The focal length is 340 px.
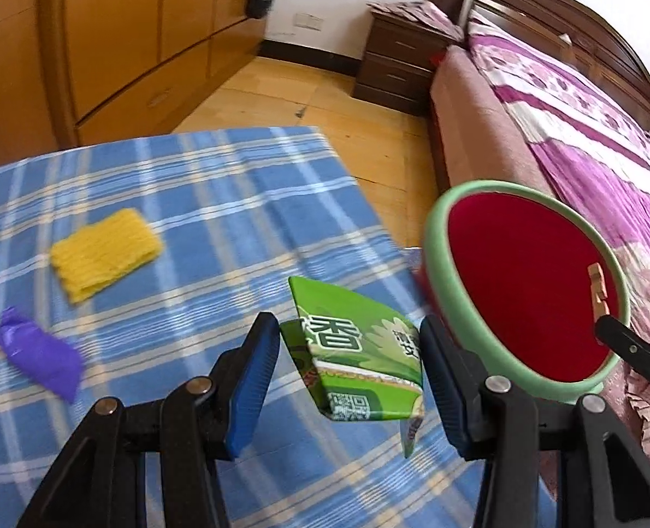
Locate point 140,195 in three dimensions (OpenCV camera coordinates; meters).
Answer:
(-0.163, -0.056, 0.258)

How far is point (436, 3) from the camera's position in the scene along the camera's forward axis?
55.69 inches

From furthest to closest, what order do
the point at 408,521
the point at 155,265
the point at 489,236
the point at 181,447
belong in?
the point at 489,236
the point at 155,265
the point at 408,521
the point at 181,447

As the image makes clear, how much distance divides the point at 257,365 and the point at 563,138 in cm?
104.2

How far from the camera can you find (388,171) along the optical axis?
1.33m

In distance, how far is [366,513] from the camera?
5.94 inches

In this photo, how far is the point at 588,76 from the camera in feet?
4.58

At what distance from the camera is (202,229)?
9.91 inches

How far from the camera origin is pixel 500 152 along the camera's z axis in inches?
30.63

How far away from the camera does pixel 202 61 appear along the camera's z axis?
3.800 feet

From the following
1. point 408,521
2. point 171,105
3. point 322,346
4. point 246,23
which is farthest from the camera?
point 246,23

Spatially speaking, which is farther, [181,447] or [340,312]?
[340,312]

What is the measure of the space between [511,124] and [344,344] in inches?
40.34

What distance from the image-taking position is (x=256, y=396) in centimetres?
8.6

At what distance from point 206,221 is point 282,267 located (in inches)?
2.91

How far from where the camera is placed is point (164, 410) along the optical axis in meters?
0.07

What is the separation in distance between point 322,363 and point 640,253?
65.7 cm

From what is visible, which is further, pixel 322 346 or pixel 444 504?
pixel 444 504

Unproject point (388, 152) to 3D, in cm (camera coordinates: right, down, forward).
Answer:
(28.1, -49.8, 142.2)

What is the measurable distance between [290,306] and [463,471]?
0.529 feet

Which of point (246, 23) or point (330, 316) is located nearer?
point (330, 316)

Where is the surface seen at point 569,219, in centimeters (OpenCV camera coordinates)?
(28.6, -4.7, 31.6)

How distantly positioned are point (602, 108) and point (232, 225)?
2.09 metres
